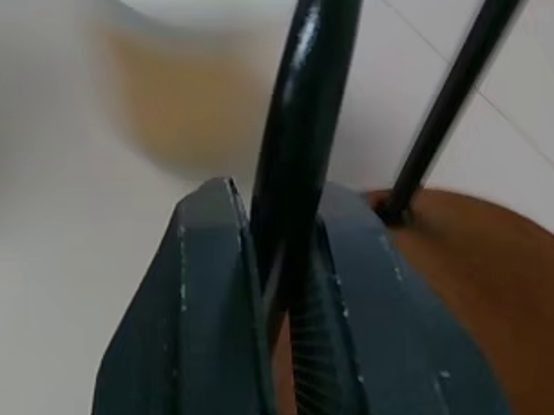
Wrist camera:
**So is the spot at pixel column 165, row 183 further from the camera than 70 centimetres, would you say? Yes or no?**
no

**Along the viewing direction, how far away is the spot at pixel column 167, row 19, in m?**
0.223 metres

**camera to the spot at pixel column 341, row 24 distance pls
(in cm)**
7.2 centimetres

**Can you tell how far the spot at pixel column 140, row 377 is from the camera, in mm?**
66 millimetres

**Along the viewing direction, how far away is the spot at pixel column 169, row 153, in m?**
0.282 metres

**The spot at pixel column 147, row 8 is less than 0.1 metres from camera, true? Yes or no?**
no

